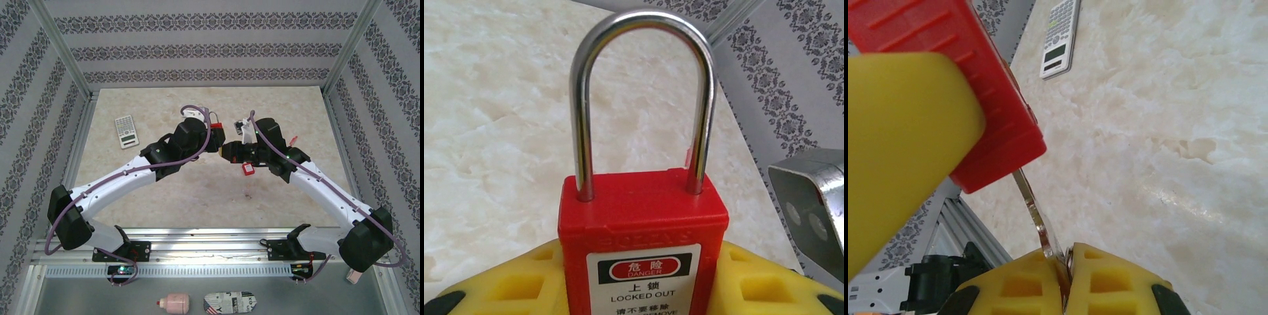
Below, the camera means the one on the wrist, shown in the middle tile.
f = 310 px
Question: Give me the depth of the red steel-shackled plastic padlock @ (643, 221).
Answer: 6.8 centimetres

Question: From this vantage point, how far off is the spot at pixel (780, 279)?
Answer: 6.9 centimetres

Question: How far does the red steel-shackled plastic padlock @ (643, 221) sit from the spot at pixel (739, 27)?
Answer: 77.2 centimetres

Question: What is the distance between the camera and the spot at pixel (456, 242)?
Answer: 30.6 centimetres

